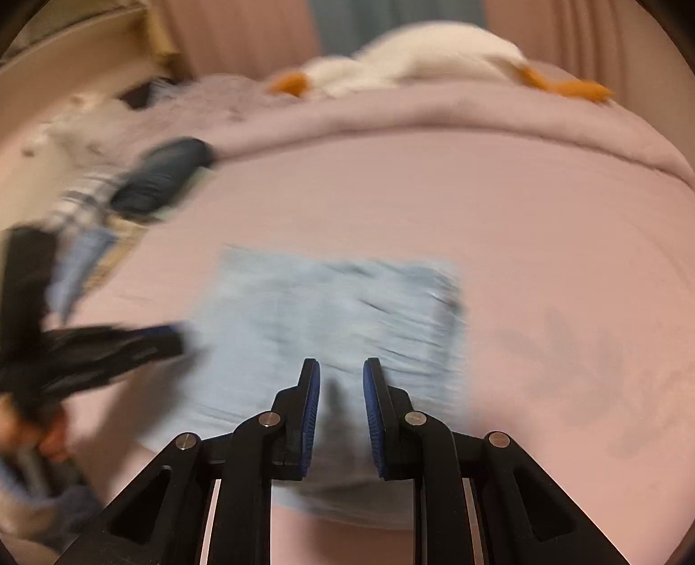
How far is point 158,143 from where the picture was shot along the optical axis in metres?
0.689

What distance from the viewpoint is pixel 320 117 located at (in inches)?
18.51

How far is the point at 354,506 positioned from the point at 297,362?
0.090m

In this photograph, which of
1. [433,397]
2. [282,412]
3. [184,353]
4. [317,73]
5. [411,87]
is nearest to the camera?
[282,412]

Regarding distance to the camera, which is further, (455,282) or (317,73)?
(317,73)

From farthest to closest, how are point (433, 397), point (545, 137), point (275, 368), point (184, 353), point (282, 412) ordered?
point (545, 137) → point (184, 353) → point (275, 368) → point (433, 397) → point (282, 412)

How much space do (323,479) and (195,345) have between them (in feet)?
0.492

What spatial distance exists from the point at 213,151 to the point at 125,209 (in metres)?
0.243

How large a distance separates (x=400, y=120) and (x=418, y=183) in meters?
0.200

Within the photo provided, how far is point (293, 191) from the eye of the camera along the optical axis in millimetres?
382

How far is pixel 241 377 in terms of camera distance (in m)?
0.160

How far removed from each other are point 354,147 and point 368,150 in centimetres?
3.7

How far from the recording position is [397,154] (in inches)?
15.40

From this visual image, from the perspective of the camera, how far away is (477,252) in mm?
223

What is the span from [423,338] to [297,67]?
4.570 feet

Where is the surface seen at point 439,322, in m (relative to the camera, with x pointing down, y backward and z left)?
(0.023, -0.157, -0.054)

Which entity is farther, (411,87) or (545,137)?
(411,87)

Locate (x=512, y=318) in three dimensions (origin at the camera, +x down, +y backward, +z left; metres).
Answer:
(0.024, -0.171, -0.116)

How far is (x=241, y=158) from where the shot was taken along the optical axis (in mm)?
557

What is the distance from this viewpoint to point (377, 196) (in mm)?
319

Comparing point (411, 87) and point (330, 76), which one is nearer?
point (411, 87)

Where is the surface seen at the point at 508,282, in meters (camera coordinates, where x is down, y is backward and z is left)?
(-0.001, -0.193, -0.126)

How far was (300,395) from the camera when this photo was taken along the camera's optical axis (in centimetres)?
8.1
